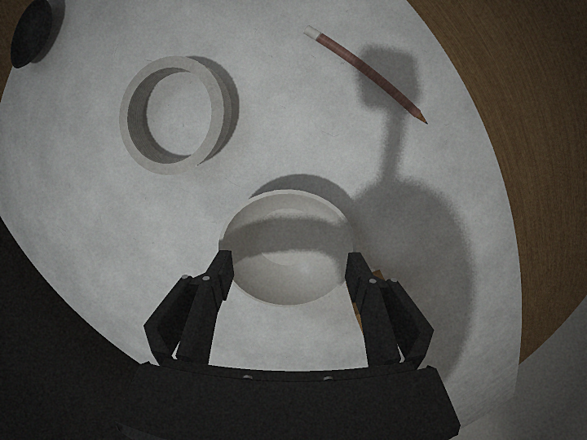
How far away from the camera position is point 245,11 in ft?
0.463

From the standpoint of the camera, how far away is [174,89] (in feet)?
0.545

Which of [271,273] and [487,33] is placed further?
[487,33]

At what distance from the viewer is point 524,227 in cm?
107.7

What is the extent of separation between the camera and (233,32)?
5.87 inches

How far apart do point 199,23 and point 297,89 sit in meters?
0.104

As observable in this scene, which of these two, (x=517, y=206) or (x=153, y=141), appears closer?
(x=153, y=141)

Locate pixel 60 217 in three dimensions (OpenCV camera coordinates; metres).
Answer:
(-0.301, -0.004, 0.211)

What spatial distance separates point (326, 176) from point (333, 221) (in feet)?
0.125

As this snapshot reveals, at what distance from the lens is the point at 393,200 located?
20.9 cm

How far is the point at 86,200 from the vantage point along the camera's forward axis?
0.203m

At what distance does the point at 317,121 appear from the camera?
18.2cm

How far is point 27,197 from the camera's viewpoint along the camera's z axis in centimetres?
19.7

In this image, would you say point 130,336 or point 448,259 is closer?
point 448,259

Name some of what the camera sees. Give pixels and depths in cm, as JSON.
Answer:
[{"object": "pen", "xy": [364, 70], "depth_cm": 15.7}, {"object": "bowl", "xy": [288, 248], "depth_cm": 22.3}]

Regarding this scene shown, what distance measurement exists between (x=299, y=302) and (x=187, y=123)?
0.186 meters

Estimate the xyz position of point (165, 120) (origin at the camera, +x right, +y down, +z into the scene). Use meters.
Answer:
(-0.110, -0.086, 0.177)

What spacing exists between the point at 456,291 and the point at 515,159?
1.262m
